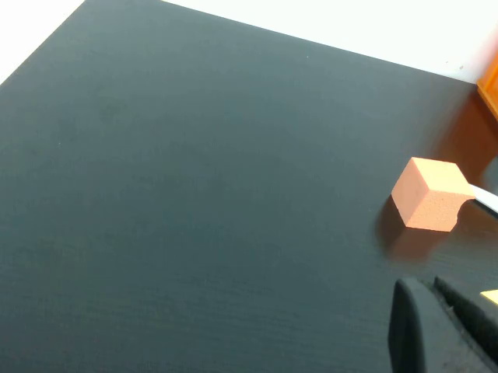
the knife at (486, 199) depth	39.7 cm
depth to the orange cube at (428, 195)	32.9 cm
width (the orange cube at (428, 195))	5.5 cm
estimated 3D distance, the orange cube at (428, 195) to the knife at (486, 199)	10.2 cm
